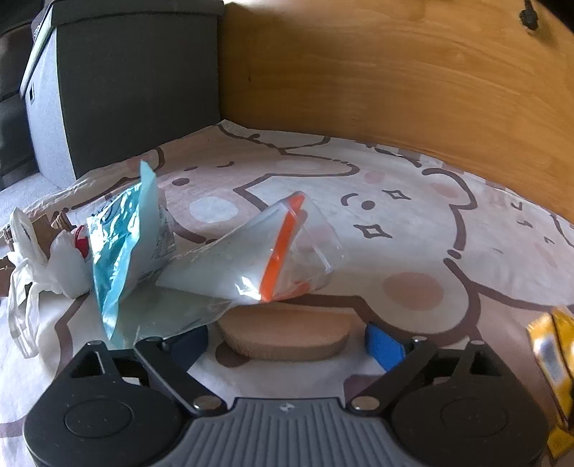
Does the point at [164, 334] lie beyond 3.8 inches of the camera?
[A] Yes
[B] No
[A]

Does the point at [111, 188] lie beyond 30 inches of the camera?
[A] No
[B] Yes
[A]

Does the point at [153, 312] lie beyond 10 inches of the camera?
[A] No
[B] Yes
[A]

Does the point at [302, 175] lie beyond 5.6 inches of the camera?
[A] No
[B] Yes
[B]

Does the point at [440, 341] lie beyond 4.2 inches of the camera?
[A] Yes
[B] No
[A]

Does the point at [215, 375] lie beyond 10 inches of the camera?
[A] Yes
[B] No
[B]

